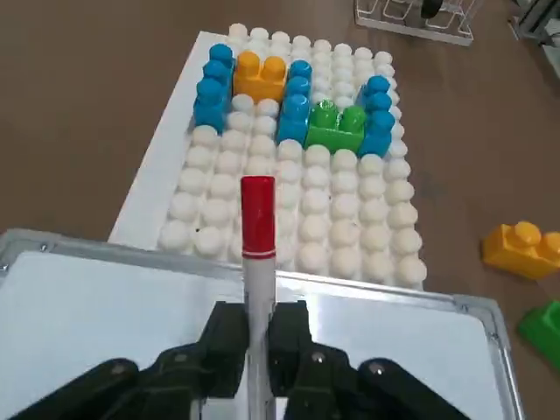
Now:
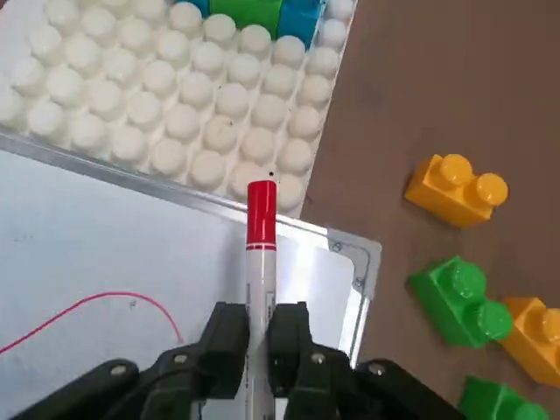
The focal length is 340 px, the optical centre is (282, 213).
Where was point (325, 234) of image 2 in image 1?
[451, 299]
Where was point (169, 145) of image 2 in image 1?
[312, 247]
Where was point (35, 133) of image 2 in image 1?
[204, 253]
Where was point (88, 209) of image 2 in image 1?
hidden
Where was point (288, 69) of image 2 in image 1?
[376, 178]
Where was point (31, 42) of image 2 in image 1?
[185, 183]
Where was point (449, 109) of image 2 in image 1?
[486, 191]
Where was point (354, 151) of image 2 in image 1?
[433, 232]
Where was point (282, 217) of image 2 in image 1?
[414, 291]
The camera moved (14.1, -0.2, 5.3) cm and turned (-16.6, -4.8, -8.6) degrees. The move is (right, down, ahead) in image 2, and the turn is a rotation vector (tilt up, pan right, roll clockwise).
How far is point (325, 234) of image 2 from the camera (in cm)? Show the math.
Same point in image 1: (451, 299)
Lens distortion: small
Corrected for the turn = (451, 299) rotated by (16.6, 4.8, 8.6) degrees = (472, 227)
Shift in x = 472 - 325 = 147 px
Pixels from centre = 472 - 282 = 190 px
Depth = (focal length * move right - pixels from centre * move ahead) / shift = (340 * 14.1 - 190 * 5.3) / 147 = (4794 - 1007) / 147 = 3787 / 147 = 25.8 cm
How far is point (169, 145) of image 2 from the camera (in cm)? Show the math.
Same point in image 1: (312, 247)
Lens distortion: small
Corrected for the turn = (312, 247) rotated by (16.6, 4.8, 8.6) degrees = (344, 154)
Shift in x = 344 - 169 = 175 px
Pixels from centre = 344 - 282 = 62 px
Depth = (focal length * move right - pixels from centre * move ahead) / shift = (340 * 14.1 - 62 * 5.3) / 175 = (4794 - 328.6) / 175 = 4465.4 / 175 = 25.5 cm
